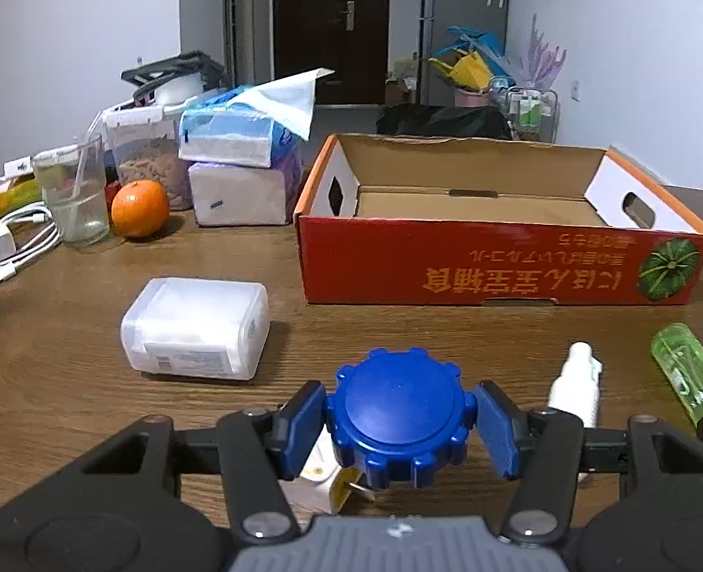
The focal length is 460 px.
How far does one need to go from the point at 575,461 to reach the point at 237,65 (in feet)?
13.289

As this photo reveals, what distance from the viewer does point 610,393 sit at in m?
0.249

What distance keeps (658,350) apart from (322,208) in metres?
0.273

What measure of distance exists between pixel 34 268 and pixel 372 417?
44.2 centimetres

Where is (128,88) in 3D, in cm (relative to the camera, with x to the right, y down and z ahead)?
(-140.5, -119.1, 238.2)

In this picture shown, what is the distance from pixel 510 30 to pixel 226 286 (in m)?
2.916

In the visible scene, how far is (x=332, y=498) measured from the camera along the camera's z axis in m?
0.185

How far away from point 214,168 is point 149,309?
202 mm

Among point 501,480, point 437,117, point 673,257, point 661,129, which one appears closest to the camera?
point 501,480

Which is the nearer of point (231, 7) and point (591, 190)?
point (591, 190)

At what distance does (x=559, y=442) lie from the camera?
85 mm

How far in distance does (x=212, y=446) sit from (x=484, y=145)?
46.8 cm

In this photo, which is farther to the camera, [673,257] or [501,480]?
[673,257]

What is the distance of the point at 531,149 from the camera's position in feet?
1.570

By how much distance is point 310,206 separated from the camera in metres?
0.327

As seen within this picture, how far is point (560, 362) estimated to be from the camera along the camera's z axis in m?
0.277

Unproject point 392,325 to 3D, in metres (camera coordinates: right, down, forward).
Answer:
(0.029, 0.028, 0.318)

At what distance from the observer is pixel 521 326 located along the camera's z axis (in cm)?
31.1

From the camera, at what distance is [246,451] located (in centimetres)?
8.8

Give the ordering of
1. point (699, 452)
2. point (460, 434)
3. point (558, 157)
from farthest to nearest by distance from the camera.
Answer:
point (558, 157), point (460, 434), point (699, 452)

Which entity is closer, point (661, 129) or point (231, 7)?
point (661, 129)

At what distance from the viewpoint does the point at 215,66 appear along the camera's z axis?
45.8cm

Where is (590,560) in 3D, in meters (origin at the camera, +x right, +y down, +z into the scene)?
(0.031, 0.037, 0.046)
